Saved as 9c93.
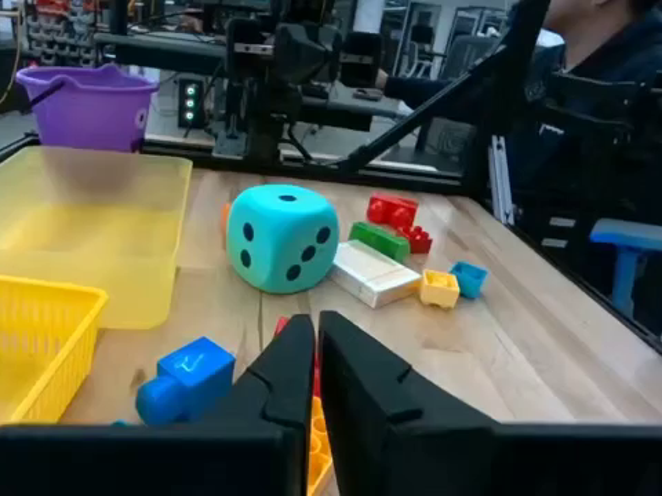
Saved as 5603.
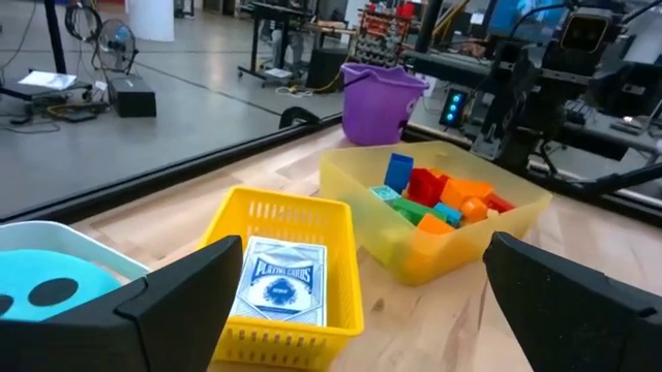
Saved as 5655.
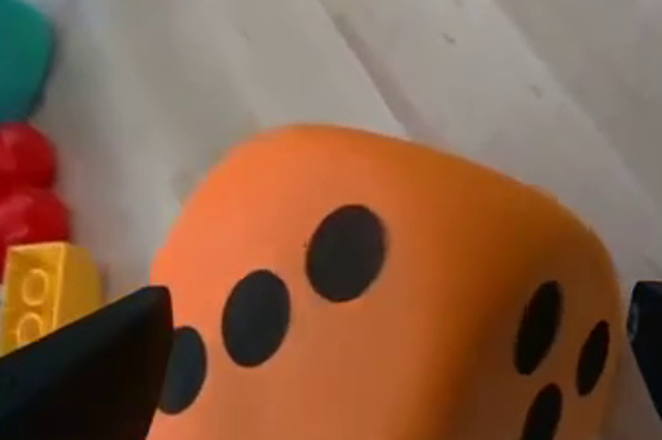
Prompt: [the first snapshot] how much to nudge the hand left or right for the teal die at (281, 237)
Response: Left 0.4 cm.

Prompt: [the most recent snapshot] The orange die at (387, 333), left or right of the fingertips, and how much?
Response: Left 0.4 cm.

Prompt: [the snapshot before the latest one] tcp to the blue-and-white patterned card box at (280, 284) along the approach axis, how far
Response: 10.3 cm.

